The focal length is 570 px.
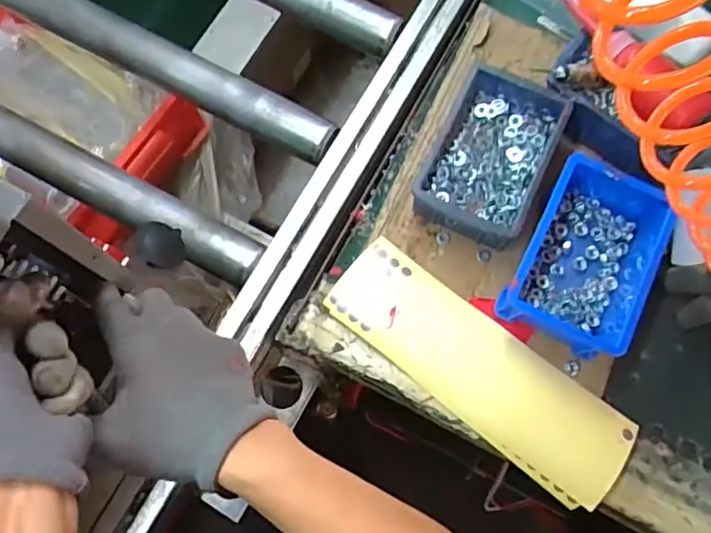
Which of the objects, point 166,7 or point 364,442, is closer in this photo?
point 364,442

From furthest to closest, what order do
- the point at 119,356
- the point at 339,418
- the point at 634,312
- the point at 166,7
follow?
the point at 166,7
the point at 339,418
the point at 634,312
the point at 119,356

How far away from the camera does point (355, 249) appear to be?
19.82 inches

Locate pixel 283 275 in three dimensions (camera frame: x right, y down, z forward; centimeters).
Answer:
(-6.7, 0.8, 52.4)

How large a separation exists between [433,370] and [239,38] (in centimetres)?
62.8

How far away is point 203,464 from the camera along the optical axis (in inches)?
12.53

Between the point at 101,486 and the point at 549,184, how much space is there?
0.447m

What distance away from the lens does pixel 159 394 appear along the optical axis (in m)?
0.325

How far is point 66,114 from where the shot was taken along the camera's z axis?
2.464 feet

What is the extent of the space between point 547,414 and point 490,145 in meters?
0.236

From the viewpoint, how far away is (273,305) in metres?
0.513

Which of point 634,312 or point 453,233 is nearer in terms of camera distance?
point 634,312

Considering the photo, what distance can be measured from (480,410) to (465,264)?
0.127m

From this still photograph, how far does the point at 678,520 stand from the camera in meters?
0.449

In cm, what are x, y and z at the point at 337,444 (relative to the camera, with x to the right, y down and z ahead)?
(-2.7, 27.2, 86.9)

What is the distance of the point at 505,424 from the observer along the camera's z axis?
457 mm

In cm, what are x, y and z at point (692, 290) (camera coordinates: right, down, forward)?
(29.1, 2.1, 49.1)

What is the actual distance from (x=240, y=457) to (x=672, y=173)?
34.3cm

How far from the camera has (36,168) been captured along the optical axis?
55.7 centimetres

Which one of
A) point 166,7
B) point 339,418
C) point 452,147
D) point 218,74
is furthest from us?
point 166,7

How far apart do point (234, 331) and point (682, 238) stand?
15.16 inches

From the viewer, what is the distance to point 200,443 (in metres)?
0.319

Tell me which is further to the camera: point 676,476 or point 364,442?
point 364,442
